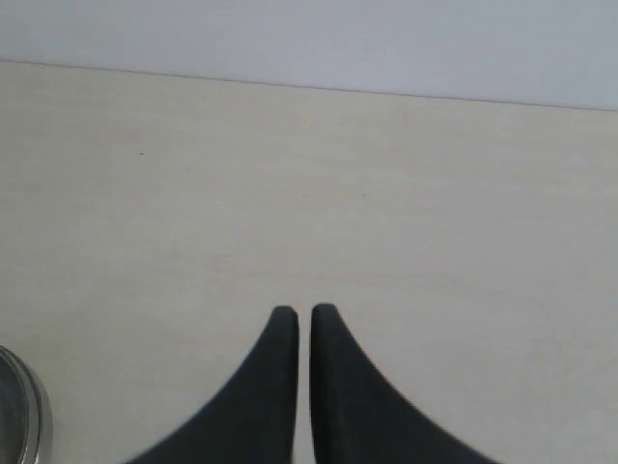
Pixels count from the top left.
Operator: Please tell me whether the spot at pixel (605,72) or the spot at pixel (587,427) is farther from the camera.
Robot: Probably the spot at pixel (605,72).
Operator: What is the distance between the spot at pixel (587,427) and the spot at pixel (300,244), measured point to point? Give it in cm.
Robot: Estimated: 27.1 cm.
Operator: I need the actual distance from the spot at pixel (475,69) to the spot at pixel (605,72), not the on-screen one. Give it in cm.
Robot: Close to 14.3 cm.
Operator: Is the spot at pixel (475,69) farther from the camera than the spot at pixel (404,363)? Yes or no?
Robot: Yes.
Operator: Find out if the spot at pixel (300,244) is farther than 100 cm from the camera
Yes or no?
Robot: No.
Operator: I need to know: is the spot at pixel (520,268) nearer the camera than the spot at pixel (495,140) is? Yes or no?
Robot: Yes.
